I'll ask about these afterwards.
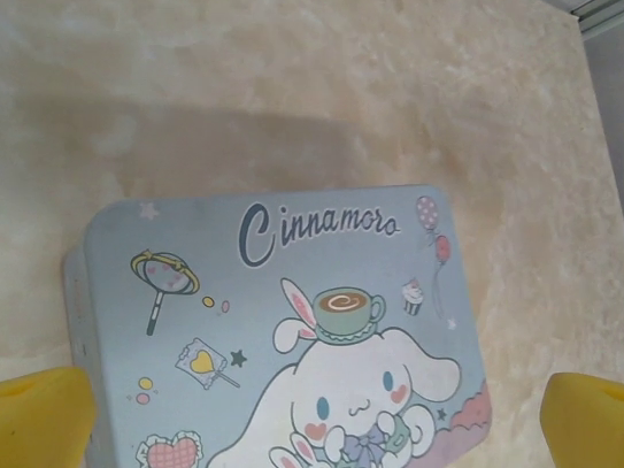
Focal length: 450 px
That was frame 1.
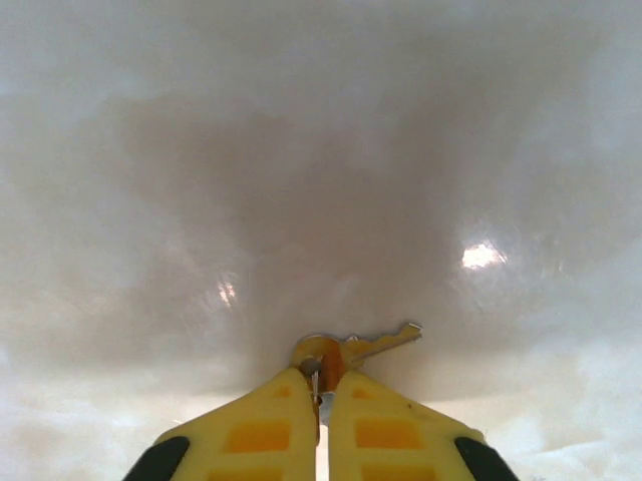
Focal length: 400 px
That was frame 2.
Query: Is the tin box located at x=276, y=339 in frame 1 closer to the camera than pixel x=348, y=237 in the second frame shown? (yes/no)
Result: no
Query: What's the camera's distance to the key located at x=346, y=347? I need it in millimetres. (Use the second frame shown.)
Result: 88 mm
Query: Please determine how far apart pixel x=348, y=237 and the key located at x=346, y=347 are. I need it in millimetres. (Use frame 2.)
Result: 27 mm
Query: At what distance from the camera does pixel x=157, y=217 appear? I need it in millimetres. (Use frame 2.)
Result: 78 mm
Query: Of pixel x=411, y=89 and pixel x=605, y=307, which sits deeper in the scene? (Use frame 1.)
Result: pixel x=605, y=307
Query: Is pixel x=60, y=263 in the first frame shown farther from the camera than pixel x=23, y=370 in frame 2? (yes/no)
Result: yes
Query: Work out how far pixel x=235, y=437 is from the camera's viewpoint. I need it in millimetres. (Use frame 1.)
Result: 147 mm
